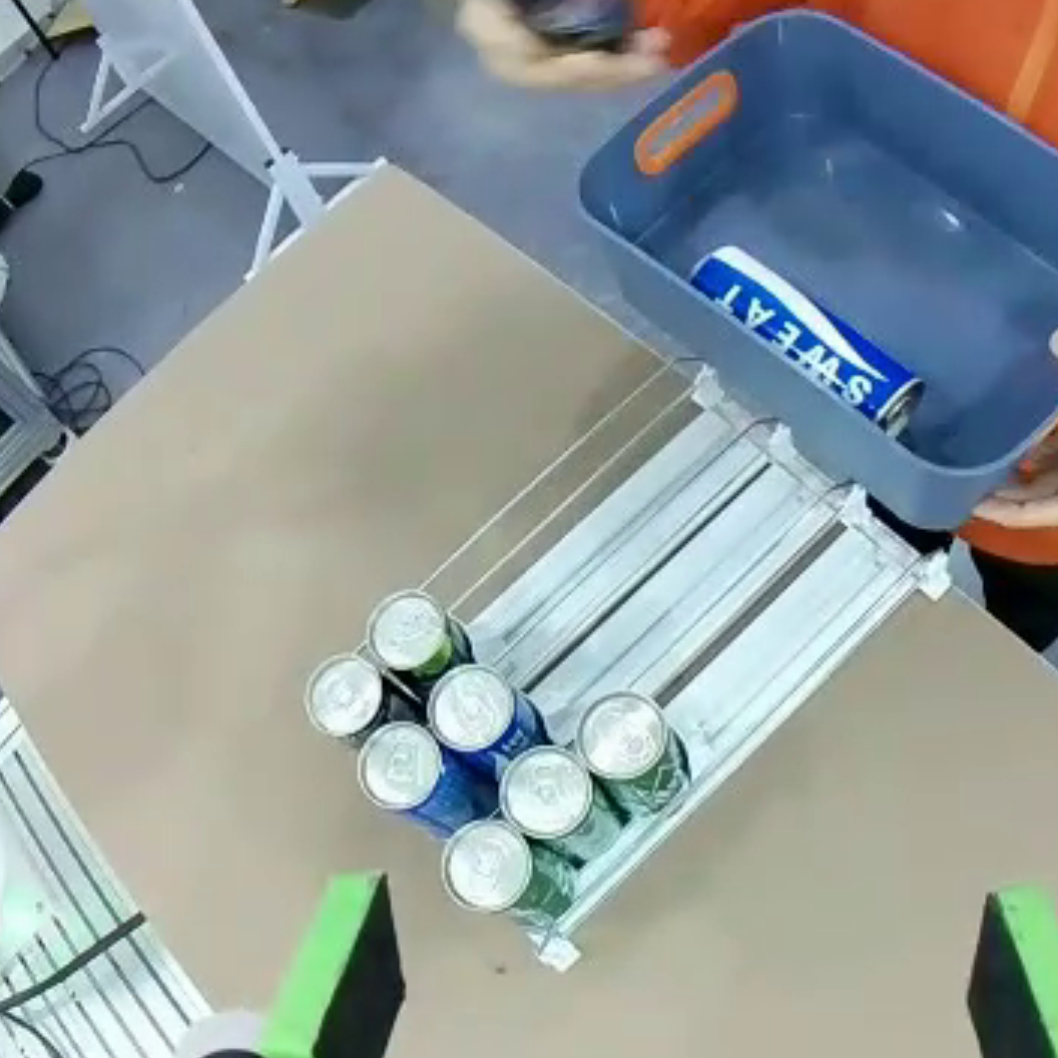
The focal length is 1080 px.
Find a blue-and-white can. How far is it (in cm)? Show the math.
Pixel: (485, 716)
Opposite edges: (442, 678), (516, 752)
Size in pixels = √((516 − 442)² + (752 − 678)²) = 105 px
Physical size ≈ 6.2 cm
Depth = focal length × physical size / size in pixels = 1080 × 6.2 / 105 = 63.8 cm
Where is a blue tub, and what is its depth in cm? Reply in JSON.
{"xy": [807, 145], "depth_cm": 62.5}
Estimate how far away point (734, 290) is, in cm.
55.4
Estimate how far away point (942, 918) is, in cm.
67.2
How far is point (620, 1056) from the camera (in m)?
0.668
